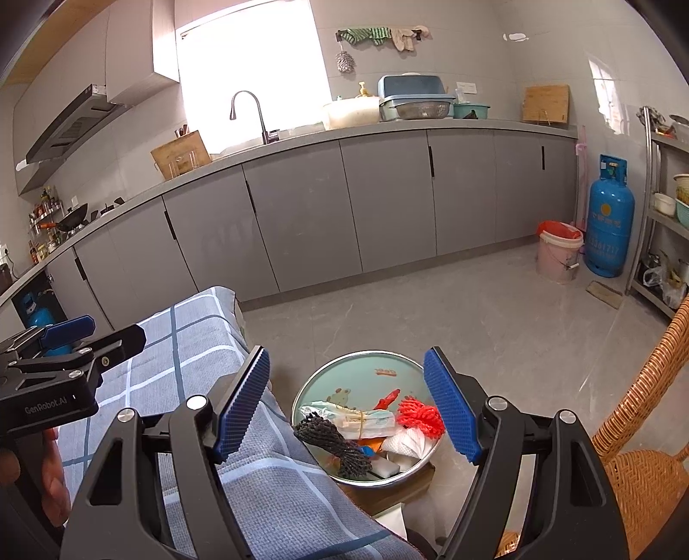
[request] Checking: how far is the point at (296, 340) from my camera right now (cm)? No need to be exact.
[reply] 111 cm from the camera.
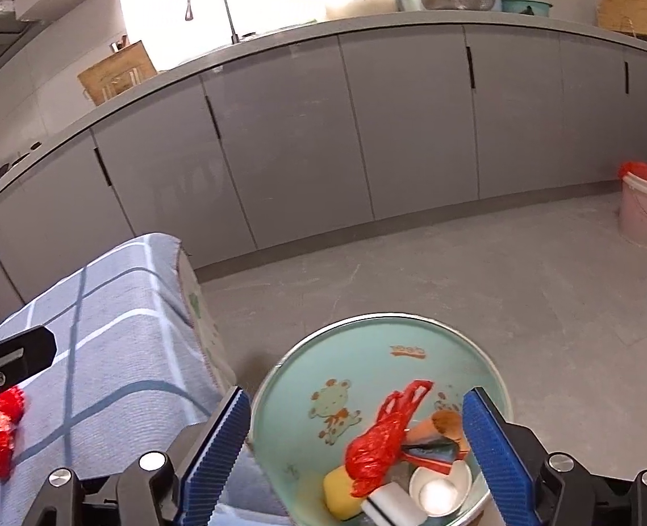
[request] Checking: how far is the point at (535, 88) from my camera right now (cm)? No need to be exact.
[reply] 97 cm from the camera.
